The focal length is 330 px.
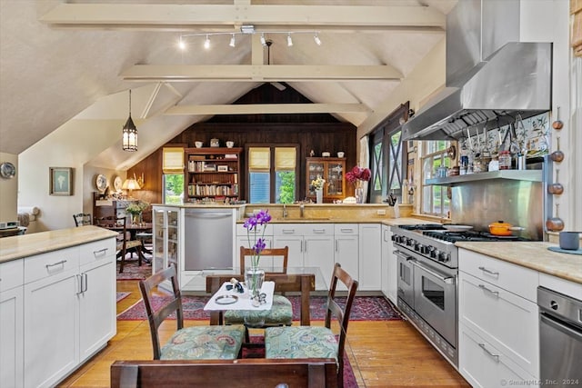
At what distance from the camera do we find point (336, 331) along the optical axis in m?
1.70

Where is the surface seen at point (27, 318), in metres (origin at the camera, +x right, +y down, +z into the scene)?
(-1.40, 0.66, 1.77)

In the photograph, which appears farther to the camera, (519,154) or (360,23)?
(360,23)

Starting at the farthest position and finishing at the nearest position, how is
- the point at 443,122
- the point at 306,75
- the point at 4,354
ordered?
1. the point at 306,75
2. the point at 443,122
3. the point at 4,354

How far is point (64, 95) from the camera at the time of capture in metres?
4.28

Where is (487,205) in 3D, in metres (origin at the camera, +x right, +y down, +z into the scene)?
(1.63, 0.10, 2.74)

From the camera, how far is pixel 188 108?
7.13 meters

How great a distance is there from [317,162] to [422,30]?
512 centimetres

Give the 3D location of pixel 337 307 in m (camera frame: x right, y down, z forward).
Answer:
(0.23, 0.56, 1.64)

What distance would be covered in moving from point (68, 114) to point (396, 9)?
4.51m

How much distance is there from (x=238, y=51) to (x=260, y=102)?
2.27m

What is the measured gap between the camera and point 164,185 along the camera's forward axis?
343 inches

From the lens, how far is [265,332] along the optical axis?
5.88 feet

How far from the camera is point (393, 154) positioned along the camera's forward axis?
5.62 m

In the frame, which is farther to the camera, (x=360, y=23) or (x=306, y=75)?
(x=306, y=75)

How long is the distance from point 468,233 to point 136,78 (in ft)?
15.4

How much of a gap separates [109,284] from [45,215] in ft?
19.4

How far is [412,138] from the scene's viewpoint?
3309 millimetres

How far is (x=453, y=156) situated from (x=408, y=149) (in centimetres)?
143

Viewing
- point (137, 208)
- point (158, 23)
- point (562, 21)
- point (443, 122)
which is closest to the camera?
point (562, 21)

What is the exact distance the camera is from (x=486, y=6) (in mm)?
2438

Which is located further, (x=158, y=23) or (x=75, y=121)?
(x=75, y=121)

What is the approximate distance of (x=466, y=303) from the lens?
2037mm
